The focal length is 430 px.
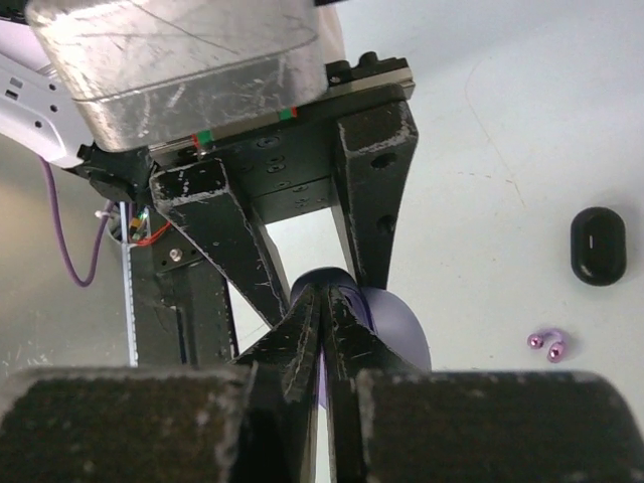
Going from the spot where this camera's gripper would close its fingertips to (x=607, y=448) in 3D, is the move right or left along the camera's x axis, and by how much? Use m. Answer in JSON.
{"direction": "right", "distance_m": 0.021}

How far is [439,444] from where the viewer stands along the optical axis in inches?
1.22

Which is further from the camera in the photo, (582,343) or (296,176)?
(582,343)

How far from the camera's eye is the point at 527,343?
362mm

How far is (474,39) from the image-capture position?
1.509ft

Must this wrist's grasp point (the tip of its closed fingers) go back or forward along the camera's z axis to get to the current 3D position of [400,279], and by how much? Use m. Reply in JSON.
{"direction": "forward", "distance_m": 0.265}

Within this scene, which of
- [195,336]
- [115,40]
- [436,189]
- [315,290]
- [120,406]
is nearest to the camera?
[120,406]

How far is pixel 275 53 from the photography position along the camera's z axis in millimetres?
69

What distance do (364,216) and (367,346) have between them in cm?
6.3

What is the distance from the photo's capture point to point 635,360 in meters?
0.337

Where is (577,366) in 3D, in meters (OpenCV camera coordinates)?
(0.208, 0.102, 0.349)

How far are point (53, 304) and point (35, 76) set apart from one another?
1.004 feet

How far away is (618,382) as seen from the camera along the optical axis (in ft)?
1.105

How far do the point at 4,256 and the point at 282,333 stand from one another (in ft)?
2.161

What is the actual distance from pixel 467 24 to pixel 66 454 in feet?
1.751

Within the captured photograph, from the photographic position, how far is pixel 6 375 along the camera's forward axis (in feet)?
1.744

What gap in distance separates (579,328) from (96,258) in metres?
0.530

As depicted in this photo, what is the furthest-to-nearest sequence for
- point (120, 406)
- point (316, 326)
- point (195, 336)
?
point (195, 336)
point (316, 326)
point (120, 406)

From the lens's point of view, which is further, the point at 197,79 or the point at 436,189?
the point at 436,189

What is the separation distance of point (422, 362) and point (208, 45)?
0.118m

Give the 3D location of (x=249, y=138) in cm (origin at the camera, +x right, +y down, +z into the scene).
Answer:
(-2.0, -2.8, 11.8)

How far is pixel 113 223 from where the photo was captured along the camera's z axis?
0.545 metres

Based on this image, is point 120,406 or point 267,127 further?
point 267,127

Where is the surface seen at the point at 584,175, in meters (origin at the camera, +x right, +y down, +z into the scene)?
(0.236, -0.059, 0.387)

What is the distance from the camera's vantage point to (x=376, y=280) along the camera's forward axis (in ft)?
0.538

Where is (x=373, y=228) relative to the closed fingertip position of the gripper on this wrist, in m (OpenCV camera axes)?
(0.018, -0.022, 0.000)

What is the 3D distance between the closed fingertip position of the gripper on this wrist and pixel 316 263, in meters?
0.297
